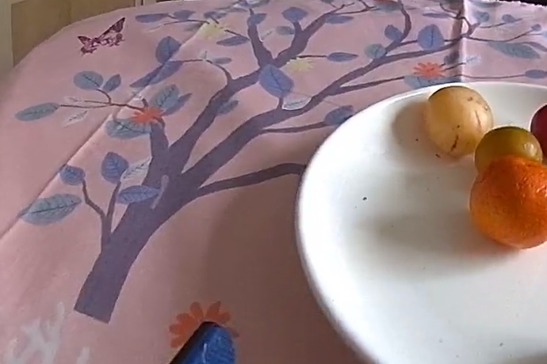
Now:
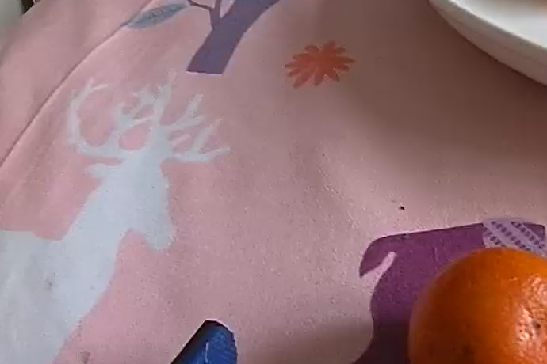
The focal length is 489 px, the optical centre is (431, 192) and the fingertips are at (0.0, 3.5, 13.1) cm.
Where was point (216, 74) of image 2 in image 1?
[102, 323]
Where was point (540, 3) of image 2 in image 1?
[451, 250]
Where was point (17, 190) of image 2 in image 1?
out of view
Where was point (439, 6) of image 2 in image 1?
[320, 298]
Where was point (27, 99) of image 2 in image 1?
out of view
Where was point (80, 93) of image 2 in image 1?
out of view
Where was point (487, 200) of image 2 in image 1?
out of view
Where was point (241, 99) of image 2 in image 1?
out of view
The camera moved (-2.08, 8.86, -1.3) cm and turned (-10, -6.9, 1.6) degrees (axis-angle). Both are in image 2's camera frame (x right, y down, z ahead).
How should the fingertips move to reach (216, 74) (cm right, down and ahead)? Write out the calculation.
In image 1: (102, 323)
Lens distortion: too large to triangulate
Estimated depth ≈ 21.9 cm
Right of the camera ≈ -10.5 cm
Down from the camera ≈ -5.8 cm
Offset = (right, down, depth) − fingertips = (-10.5, -5.8, 21.9) − (0.0, 3.5, 13.1) = (-10.5, -9.3, 8.8) cm
Between the fingers? no
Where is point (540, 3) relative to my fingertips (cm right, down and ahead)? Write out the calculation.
In image 1: (451, 250)
Lens distortion: too large to triangulate
Estimated depth ≈ 24.8 cm
Right of the camera ≈ 6.0 cm
Down from the camera ≈ -10.4 cm
Offset = (right, down, depth) − fingertips = (6.0, -10.4, 24.8) − (0.0, 3.5, 13.1) = (6.0, -13.9, 11.7) cm
Between the fingers? no
